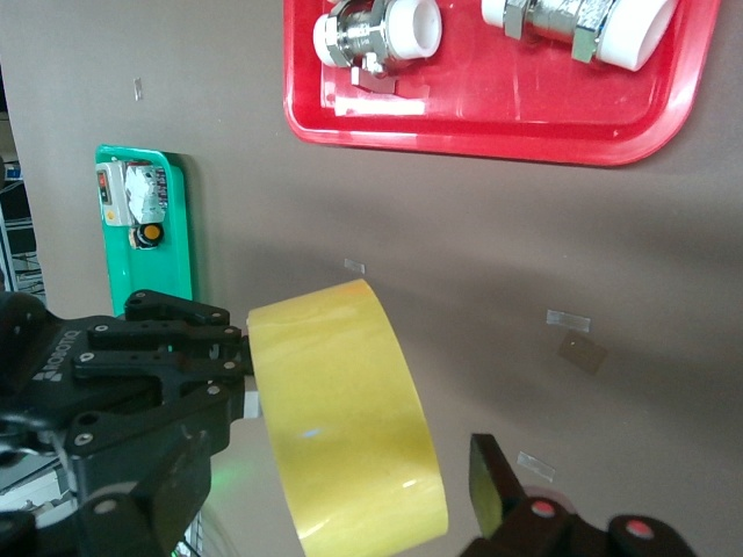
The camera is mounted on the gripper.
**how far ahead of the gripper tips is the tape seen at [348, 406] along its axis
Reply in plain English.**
About 23 mm.

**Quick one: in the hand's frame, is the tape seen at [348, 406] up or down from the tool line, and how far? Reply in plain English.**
It's 5 mm up.

